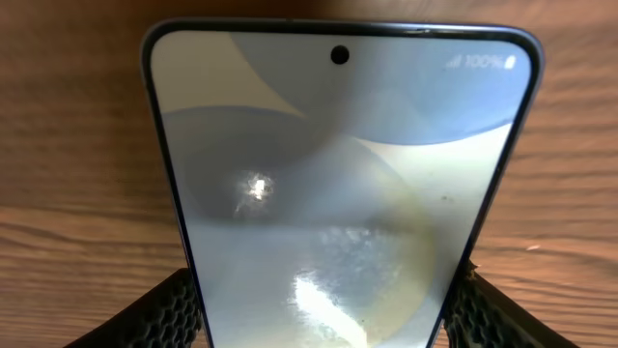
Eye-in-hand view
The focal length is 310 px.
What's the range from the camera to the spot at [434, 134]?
Approximately 72 mm.
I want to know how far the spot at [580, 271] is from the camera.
Approximately 113 mm.
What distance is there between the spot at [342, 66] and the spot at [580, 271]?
Approximately 118 mm.
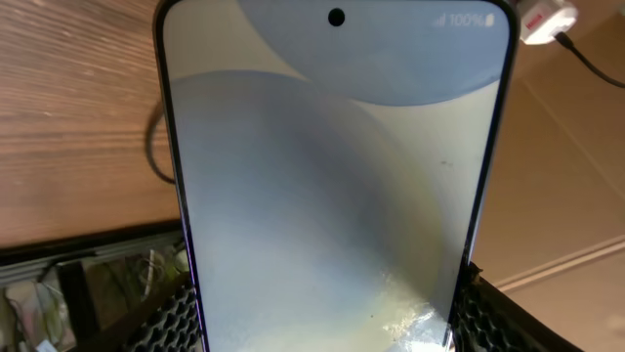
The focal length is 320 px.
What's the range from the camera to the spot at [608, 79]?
Approximately 713 mm.
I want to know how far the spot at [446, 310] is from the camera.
Approximately 90 mm.
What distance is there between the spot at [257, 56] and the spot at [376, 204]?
Approximately 45 mm.
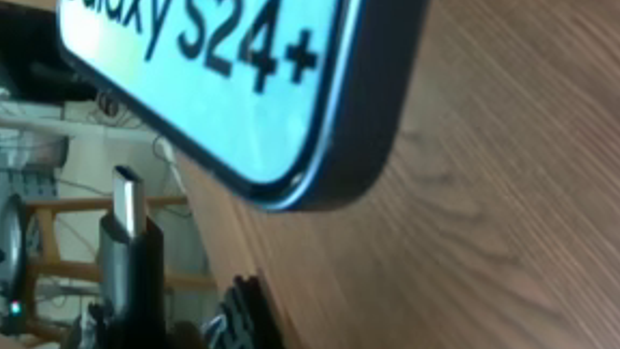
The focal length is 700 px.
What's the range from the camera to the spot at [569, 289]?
Approximately 354 mm.
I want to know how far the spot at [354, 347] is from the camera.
Approximately 475 mm.
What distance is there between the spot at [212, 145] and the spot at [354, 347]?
Approximately 423 mm.
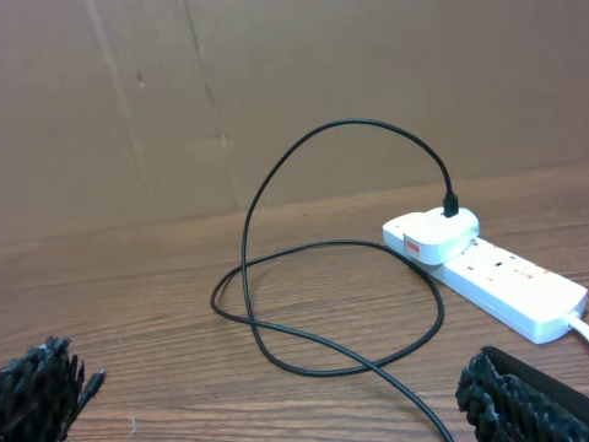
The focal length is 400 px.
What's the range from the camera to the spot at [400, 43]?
Approximately 528 mm.
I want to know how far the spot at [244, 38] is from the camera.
Approximately 538 mm.
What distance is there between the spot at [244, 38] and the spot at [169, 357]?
Approximately 416 mm.
